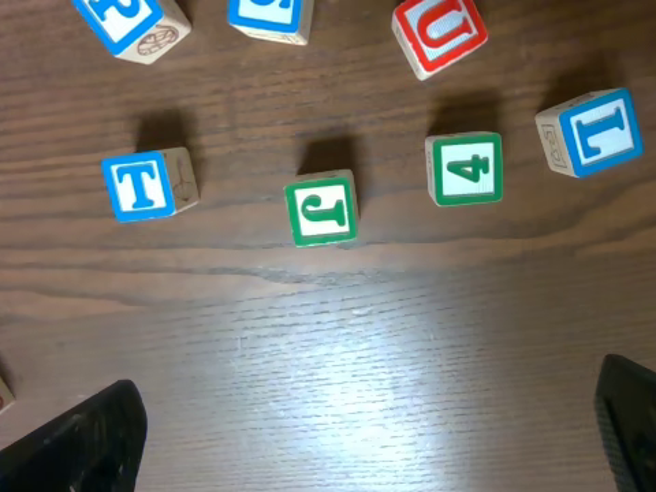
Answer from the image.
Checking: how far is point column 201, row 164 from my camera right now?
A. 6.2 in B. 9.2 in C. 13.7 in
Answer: B
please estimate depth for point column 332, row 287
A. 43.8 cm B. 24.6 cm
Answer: B
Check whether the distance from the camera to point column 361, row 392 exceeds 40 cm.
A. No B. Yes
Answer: A
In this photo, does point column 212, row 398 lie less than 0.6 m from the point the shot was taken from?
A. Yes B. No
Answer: A
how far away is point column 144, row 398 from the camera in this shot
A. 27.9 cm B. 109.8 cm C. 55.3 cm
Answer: A
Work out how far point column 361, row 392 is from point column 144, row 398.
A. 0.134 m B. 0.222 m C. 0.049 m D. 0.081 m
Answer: A
